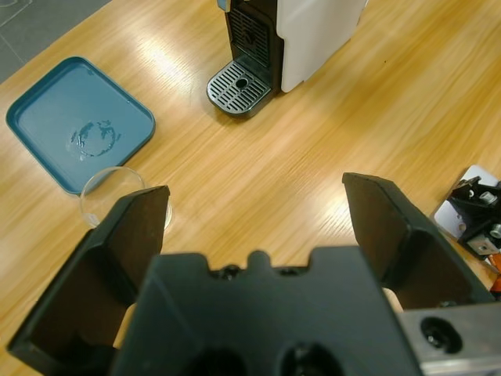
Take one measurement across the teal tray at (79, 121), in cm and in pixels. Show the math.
Physical span ≈ 17.1 cm
Edge pixels: (38, 160), (120, 87)
Apparent span = √((120 − 38)² + (160 − 87)²) = 110 px
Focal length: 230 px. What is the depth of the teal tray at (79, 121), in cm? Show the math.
Distance = focal length × physical span / apparent span = 230 × 17.1 / 110 = 35.8 cm
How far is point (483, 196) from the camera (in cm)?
28.3
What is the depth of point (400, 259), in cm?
7.9
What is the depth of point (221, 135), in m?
0.359
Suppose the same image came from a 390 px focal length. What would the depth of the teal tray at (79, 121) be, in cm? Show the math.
Distance = focal length × physical span / apparent span = 390 × 17.1 / 110 = 60.6 cm
